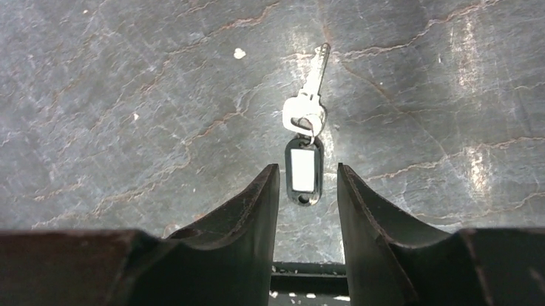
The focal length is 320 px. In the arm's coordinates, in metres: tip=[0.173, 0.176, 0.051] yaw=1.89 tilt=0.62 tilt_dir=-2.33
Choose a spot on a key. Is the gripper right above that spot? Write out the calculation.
Key: at (303, 108)
Where the gripper would land: (331, 141)
Gap right in the picture ≈ -0.016 m
Gap up in the picture ≈ 0.019 m
Picture right, in the arm's axes = (cos(yaw), sin(yaw)) = (cos(1.89), sin(1.89)) = (-0.314, 0.949)
Picture up, in the arm's axes = (-sin(yaw), cos(yaw)) = (-0.949, -0.314)
Move = gap right · picture right + gap up · picture up = -0.016 · (-0.314, 0.949) + 0.019 · (-0.949, -0.314) = (-0.013, -0.021) m
Goal = tip + move = (0.173, 0.176) + (-0.013, -0.021) = (0.160, 0.155) m
Distance to move = √((-0.013)² + (-0.021)²) = 0.025 m
Lined up (within 0.02 m)? 0.025 ≥ 0.02, so no
